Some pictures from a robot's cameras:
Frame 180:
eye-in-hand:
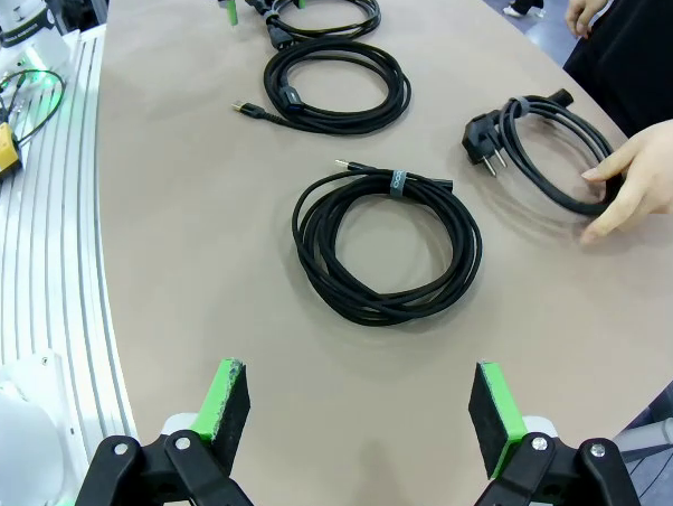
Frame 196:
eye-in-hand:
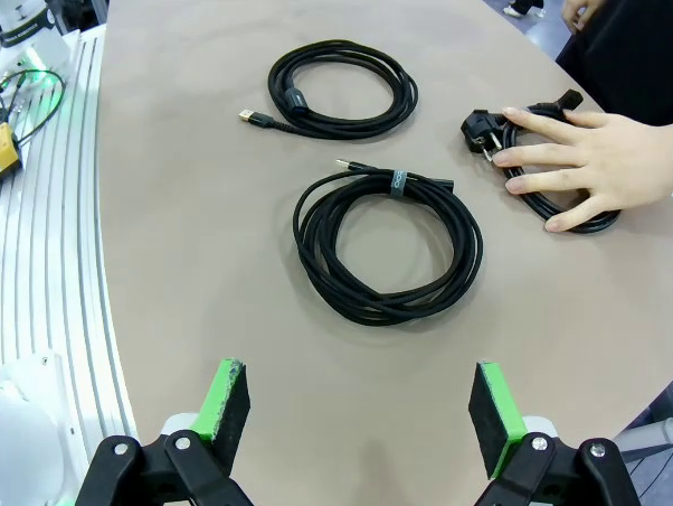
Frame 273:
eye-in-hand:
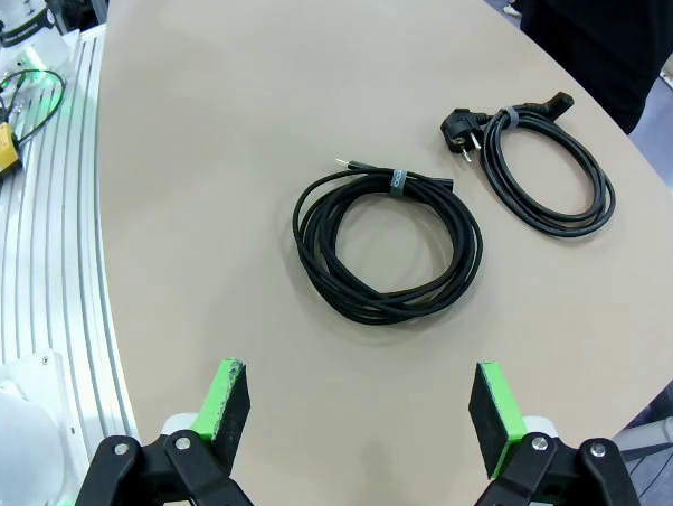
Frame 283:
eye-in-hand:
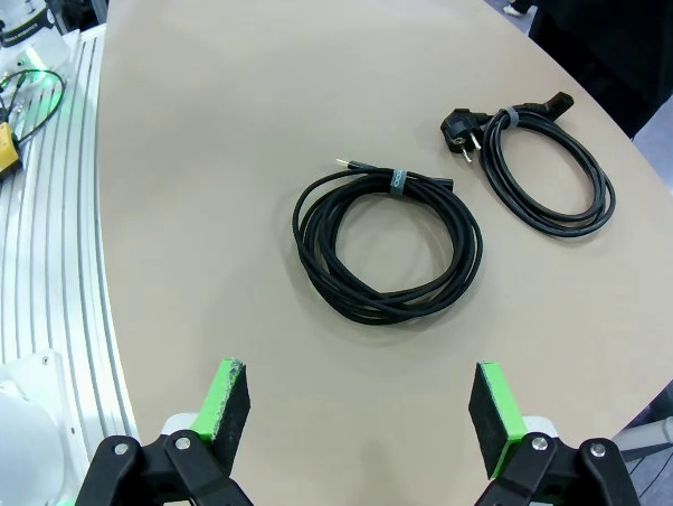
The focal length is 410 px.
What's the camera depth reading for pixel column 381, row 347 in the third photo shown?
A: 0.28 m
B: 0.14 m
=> A
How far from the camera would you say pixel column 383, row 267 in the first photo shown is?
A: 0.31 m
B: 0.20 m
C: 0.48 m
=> A
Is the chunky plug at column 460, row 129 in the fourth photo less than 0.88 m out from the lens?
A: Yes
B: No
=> A
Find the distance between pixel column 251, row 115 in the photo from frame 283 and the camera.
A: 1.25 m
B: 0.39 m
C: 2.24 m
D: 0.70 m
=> B
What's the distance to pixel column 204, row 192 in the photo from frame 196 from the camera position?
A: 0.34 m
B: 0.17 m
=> A
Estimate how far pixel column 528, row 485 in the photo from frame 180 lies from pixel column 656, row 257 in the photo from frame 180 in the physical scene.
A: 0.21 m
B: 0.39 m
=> B
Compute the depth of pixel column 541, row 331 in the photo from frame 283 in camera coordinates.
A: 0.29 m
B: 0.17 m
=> A
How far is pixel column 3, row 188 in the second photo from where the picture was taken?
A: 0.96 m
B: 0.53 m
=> B
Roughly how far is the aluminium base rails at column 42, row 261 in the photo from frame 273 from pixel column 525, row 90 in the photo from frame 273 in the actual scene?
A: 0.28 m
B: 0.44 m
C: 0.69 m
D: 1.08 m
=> C
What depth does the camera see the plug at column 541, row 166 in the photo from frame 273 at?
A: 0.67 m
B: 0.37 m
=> B
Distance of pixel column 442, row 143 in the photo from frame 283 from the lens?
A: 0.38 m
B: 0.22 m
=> A
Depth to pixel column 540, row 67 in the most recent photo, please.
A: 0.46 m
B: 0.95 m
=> A
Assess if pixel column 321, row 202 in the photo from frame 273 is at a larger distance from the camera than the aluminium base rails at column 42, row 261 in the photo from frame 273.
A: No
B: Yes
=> A
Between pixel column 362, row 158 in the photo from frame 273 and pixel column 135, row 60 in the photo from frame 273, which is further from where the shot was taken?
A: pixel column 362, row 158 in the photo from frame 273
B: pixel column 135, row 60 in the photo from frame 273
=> B
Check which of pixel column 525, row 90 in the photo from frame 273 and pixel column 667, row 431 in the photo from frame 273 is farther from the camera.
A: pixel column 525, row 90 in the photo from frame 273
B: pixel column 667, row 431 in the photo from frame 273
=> B
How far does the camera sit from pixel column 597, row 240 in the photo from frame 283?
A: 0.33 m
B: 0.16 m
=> A
